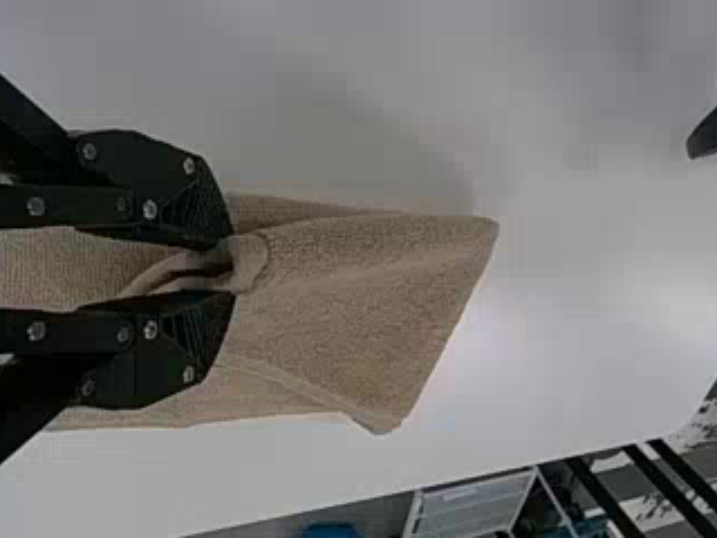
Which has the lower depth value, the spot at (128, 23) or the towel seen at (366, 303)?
spot at (128, 23)
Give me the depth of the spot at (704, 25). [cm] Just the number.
31.1
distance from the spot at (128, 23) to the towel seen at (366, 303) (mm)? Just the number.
194
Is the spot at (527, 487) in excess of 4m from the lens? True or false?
False
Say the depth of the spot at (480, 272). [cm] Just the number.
32.1
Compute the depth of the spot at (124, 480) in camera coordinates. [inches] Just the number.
14.2
